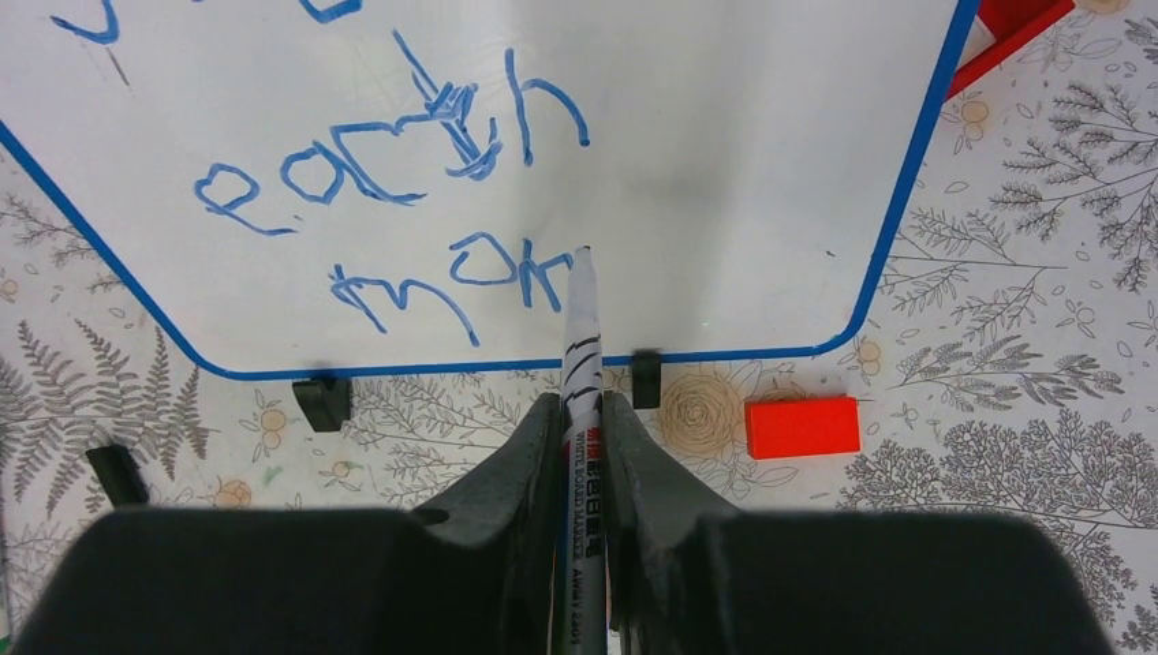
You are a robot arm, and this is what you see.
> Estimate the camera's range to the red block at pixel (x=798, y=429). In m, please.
That's 0.275 m.
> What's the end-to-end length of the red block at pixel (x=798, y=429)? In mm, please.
51 mm end to end.
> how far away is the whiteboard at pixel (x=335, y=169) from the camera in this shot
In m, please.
Its depth is about 0.199 m.
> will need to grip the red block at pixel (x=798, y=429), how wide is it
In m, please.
It's about 0.025 m across.
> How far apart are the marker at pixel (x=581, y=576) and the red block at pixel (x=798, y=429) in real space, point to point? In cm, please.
They're about 19.7 cm apart.
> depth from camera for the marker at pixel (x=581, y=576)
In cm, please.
I'd estimate 10.6 cm.
